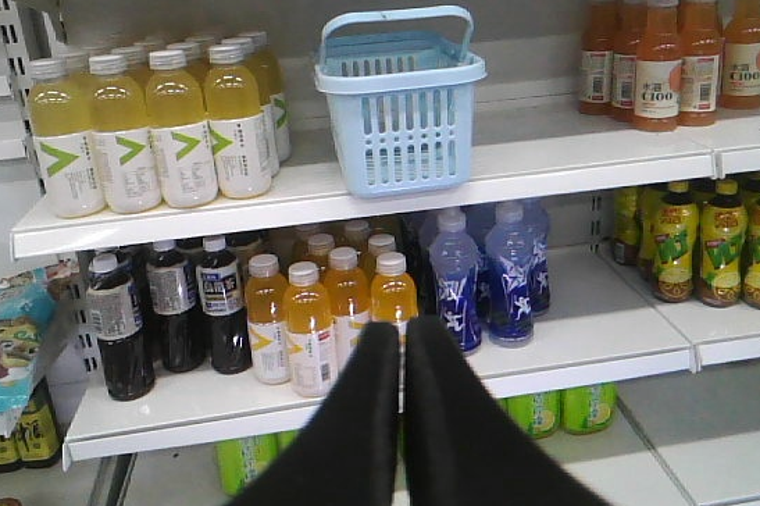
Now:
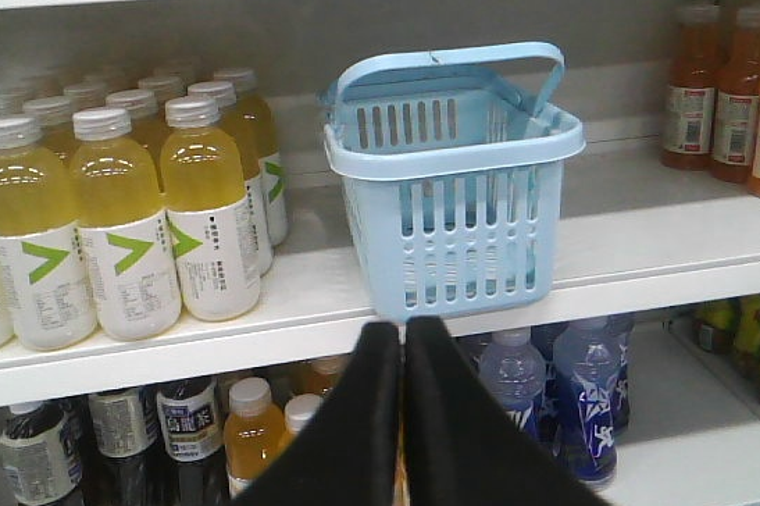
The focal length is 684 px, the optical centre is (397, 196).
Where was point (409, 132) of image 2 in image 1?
hidden
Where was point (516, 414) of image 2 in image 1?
[454, 284]
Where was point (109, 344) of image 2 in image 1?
[169, 210]
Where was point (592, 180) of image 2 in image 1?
[522, 122]
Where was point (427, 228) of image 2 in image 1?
[380, 129]
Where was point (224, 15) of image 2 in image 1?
out of view
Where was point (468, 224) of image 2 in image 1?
[408, 127]
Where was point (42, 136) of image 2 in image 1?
[126, 69]
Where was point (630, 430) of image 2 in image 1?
[549, 312]
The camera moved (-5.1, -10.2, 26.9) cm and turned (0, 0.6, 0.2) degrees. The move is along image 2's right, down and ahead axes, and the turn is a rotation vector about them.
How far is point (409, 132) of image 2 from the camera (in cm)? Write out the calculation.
Match in image 1: hidden, so can't triangulate
Depth by eye ≈ 76.3 cm
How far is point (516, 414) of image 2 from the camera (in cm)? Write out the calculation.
Match in image 1: (454, 284)
Lens distortion: small
Corrected for the turn = (454, 284) rotated by (0, -0.6, -0.2) degrees = (447, 284)
Disparity in y = 284 - 414 = -130 px
Pixels from centre = 284 - 196 = 88 px
Depth = (focal length × move down - pixels from centre × move ahead) / disparity = (684 × (-10.2) - 88 × 26.9) / (-130) = (-6976.8 - 2367.2) / (-130) = -9344 / (-130) = 71.9 cm
